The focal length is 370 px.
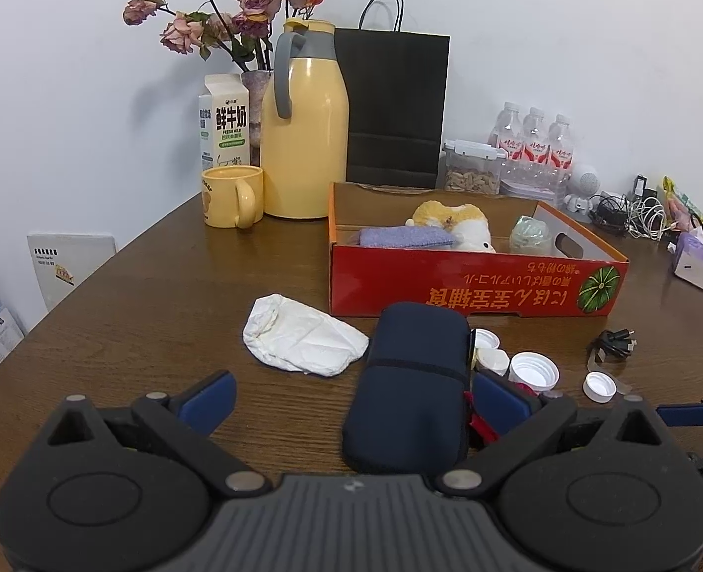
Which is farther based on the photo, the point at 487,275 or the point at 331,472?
the point at 487,275

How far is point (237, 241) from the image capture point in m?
0.479

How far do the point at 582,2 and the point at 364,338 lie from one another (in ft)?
2.896

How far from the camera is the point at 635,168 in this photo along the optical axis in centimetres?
69.9

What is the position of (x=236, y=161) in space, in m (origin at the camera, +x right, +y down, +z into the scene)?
(-0.204, -0.219, 0.610)

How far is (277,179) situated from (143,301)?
0.284 m

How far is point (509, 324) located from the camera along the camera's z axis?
1.102ft

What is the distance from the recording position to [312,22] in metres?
0.439

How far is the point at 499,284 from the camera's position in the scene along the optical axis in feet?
1.059

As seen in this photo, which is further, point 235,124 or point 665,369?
point 235,124

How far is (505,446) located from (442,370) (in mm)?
158

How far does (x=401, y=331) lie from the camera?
10.05 inches

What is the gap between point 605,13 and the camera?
52.6 cm

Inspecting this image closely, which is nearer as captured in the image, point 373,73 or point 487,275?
point 487,275

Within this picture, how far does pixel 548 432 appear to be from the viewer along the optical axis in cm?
7.4

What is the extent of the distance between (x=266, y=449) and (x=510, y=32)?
83.9 cm

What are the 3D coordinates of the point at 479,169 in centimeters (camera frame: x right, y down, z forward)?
(23.4, -21.2, 62.4)

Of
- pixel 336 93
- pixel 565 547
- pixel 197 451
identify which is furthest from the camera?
pixel 336 93

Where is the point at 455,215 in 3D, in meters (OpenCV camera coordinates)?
(0.135, -0.092, 0.464)

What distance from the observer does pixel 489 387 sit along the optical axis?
0.121 m

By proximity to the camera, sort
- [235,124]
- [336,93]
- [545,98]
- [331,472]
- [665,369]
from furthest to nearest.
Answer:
[545,98]
[235,124]
[336,93]
[665,369]
[331,472]

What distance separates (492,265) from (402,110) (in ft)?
1.366

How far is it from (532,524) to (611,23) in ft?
3.279
